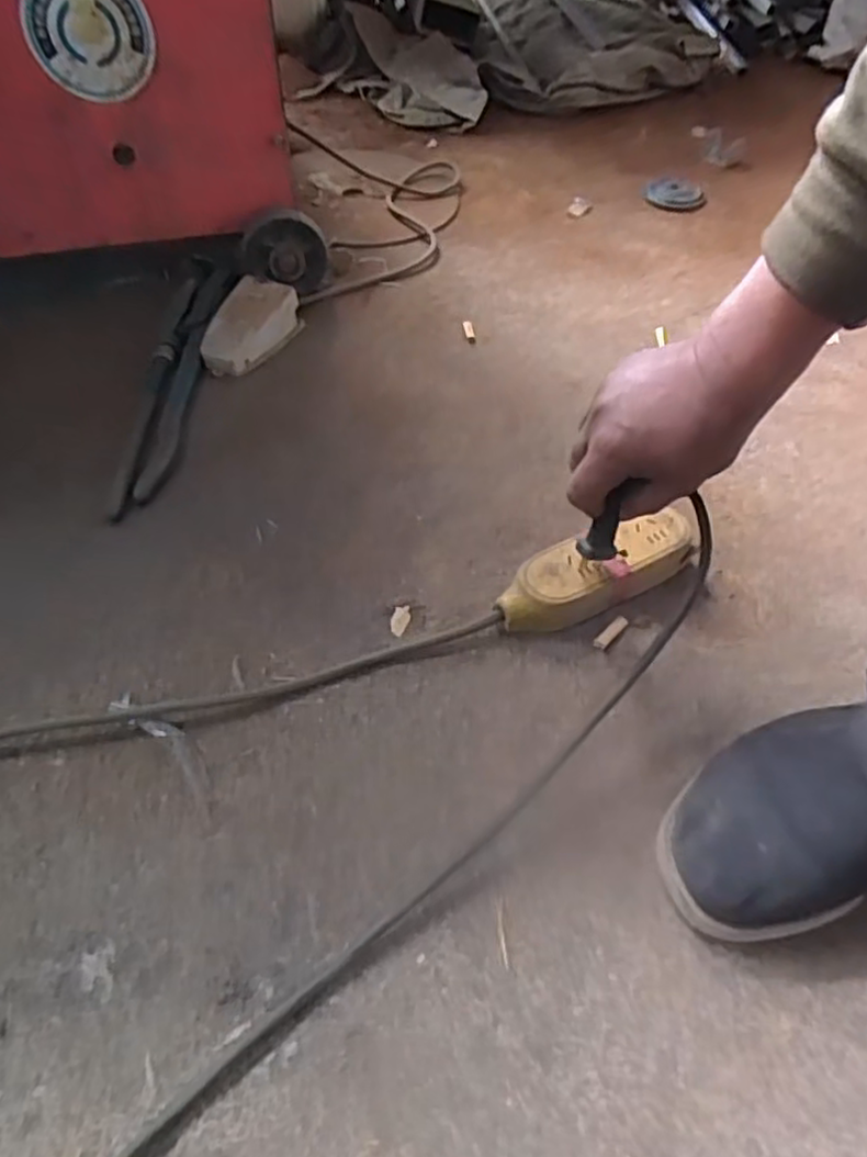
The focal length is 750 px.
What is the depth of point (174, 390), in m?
0.725
